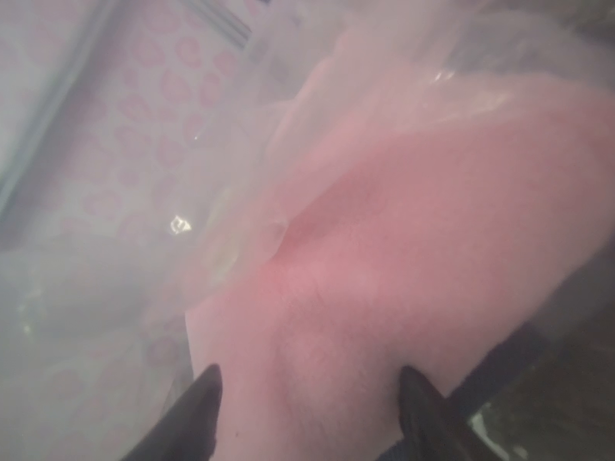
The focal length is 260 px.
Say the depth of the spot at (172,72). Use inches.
Somewhere near 22 inches.

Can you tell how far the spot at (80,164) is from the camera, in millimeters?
I'd say 497 millimeters.

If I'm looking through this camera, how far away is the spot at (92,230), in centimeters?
I'd estimate 51 centimeters.

